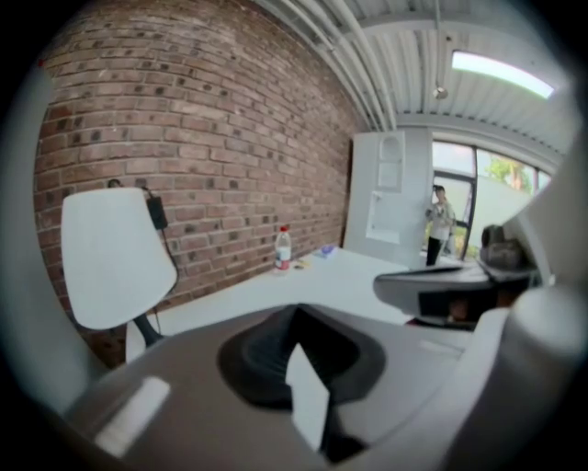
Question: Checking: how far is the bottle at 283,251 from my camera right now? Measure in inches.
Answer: Approximately 22.5 in.

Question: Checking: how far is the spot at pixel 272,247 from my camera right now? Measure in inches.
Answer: Approximately 32.3 in.

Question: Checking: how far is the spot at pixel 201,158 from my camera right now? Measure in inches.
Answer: Approximately 16.8 in.

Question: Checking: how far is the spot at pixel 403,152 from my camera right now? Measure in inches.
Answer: Approximately 40.4 in.

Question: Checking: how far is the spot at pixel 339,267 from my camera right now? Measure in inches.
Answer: Approximately 28.7 in.

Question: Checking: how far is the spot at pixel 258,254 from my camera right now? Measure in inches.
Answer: Approximately 29.4 in.

